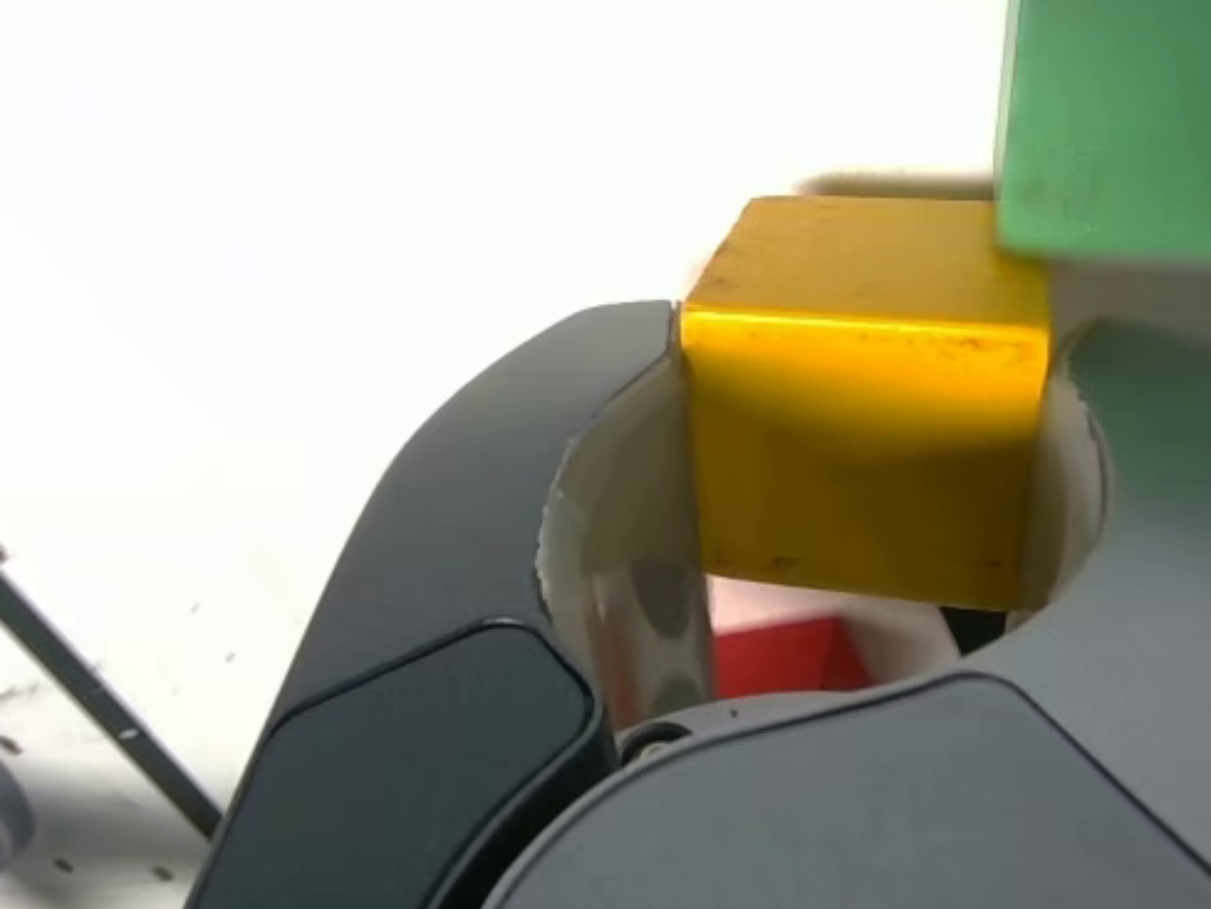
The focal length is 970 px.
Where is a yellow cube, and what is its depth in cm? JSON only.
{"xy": [863, 338], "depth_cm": 10.4}
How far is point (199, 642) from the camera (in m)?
0.266
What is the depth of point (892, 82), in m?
0.145
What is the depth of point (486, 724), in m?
0.067
